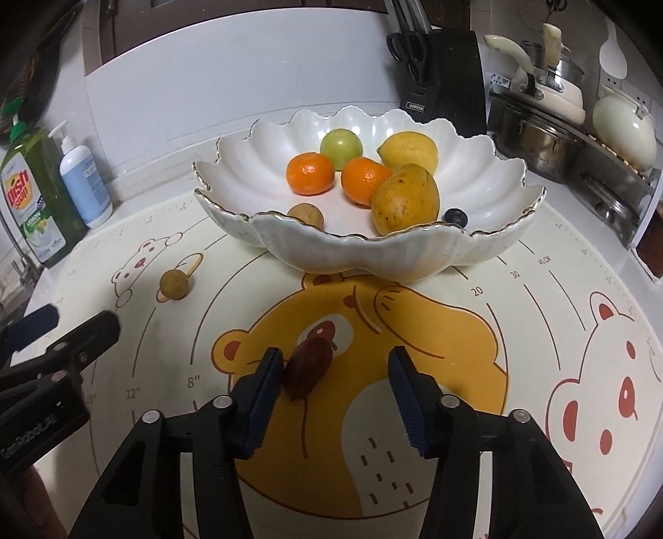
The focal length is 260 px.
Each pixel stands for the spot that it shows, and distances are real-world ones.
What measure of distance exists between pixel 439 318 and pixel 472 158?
0.196 meters

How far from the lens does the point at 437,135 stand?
253 mm

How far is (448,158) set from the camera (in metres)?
0.249

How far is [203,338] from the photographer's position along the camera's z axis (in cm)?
14.5

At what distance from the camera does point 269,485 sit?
0.091 m

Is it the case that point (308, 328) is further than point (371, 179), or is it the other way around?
point (371, 179)

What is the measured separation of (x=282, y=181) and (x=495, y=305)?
0.229m

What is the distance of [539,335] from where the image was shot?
0.445 ft

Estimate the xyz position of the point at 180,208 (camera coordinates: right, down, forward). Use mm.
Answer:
(-185, -92, 257)

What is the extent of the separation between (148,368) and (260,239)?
0.114 m

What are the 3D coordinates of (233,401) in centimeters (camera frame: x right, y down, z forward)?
(-3.4, 3.9, 7.4)

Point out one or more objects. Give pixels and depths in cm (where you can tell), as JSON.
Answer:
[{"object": "mango", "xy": [404, 198], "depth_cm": 15.7}, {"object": "kettle", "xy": [626, 129]}, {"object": "green fruit", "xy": [341, 142], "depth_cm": 24.2}, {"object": "round brown fruit", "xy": [174, 283], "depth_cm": 15.5}, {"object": "white scalloped bowl", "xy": [489, 183], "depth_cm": 20.3}, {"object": "small brown fruit", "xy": [306, 216]}]

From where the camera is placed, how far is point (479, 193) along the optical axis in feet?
0.692

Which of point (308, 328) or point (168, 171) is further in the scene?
point (168, 171)

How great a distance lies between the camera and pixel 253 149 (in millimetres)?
235

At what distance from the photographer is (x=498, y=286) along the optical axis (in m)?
0.166

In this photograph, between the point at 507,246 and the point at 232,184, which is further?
the point at 232,184

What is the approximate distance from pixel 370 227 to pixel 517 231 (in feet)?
0.378
